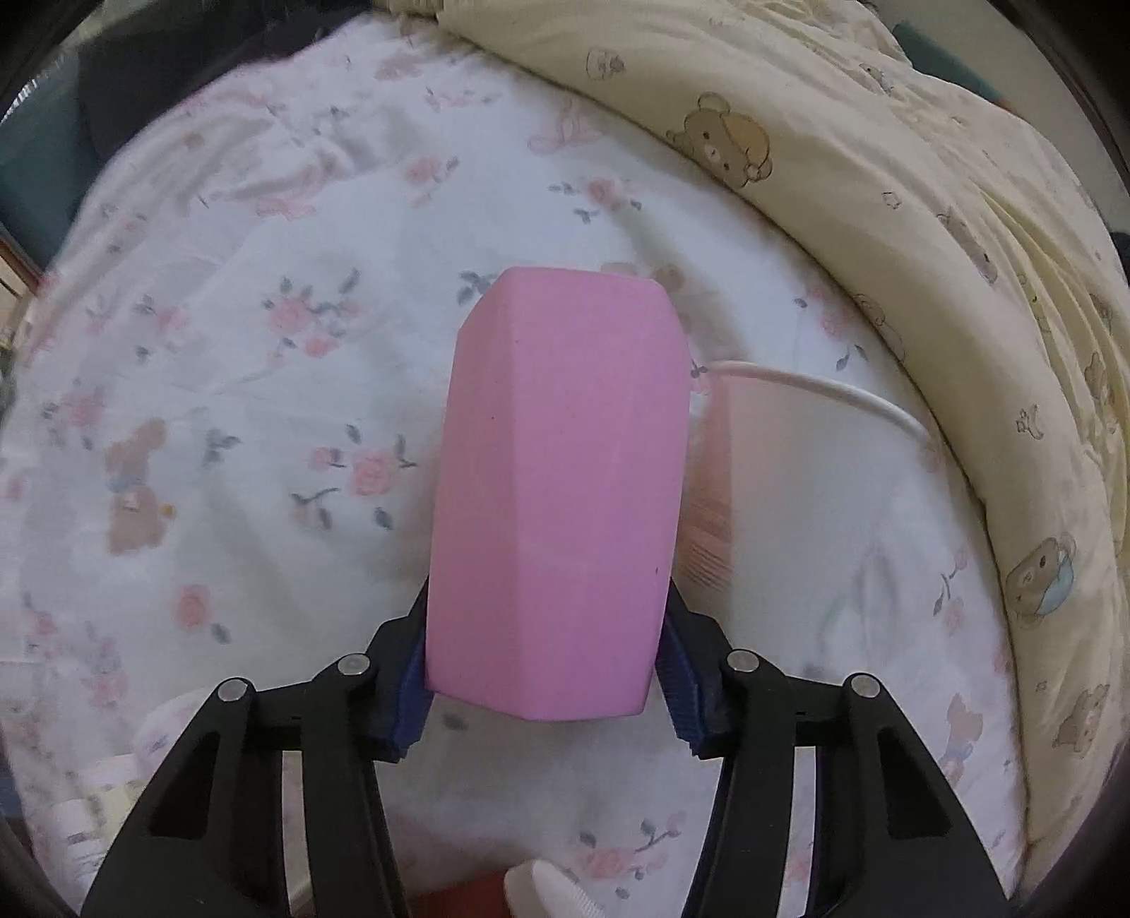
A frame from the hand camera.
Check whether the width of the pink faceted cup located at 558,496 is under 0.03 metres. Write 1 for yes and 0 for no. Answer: 0
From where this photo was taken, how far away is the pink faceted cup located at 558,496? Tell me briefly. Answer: It's roughly 0.079 metres from the lens.
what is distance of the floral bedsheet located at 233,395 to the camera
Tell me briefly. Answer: Its depth is about 0.153 metres.
